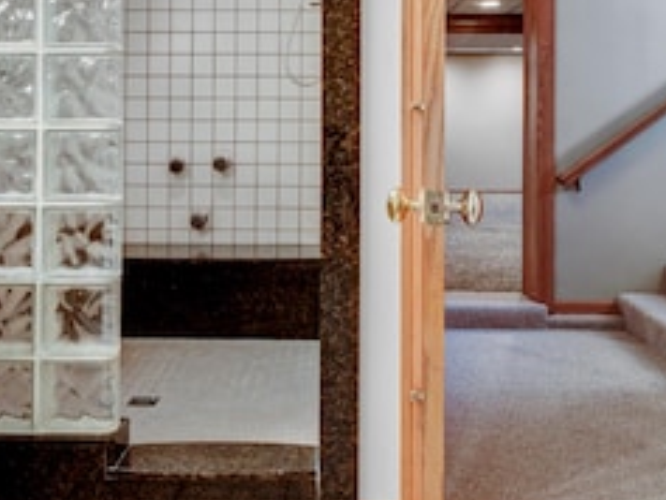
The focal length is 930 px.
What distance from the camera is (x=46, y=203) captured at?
2.20 metres

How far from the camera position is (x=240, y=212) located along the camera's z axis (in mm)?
4458

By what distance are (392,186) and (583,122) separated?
8.56 ft

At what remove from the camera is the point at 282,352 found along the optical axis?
373 centimetres

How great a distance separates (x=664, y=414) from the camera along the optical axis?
3.18 m

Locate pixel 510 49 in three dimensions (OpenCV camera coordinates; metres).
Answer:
(1.96, -2.24, 10.10)

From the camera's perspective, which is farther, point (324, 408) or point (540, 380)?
point (540, 380)

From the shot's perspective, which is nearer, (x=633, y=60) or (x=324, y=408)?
(x=324, y=408)

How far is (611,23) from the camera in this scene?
4.46 metres

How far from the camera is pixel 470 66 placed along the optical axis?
10819mm

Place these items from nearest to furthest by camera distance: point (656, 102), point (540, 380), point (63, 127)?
1. point (63, 127)
2. point (540, 380)
3. point (656, 102)

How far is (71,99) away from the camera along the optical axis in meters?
2.16

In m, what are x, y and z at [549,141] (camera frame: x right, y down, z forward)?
(1.05, -0.53, 4.47)

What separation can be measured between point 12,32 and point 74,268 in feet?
1.89

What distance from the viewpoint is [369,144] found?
215 centimetres

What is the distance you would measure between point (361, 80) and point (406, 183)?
0.86 ft

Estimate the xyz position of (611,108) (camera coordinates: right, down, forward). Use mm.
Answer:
(1356, -702, 4484)

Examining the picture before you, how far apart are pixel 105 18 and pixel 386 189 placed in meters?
0.77

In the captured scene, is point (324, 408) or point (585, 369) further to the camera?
point (585, 369)

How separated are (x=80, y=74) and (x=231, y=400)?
1.27m

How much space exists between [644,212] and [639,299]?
445 millimetres

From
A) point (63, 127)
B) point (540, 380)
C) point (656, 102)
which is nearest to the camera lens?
point (63, 127)

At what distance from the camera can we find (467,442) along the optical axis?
2.90 m
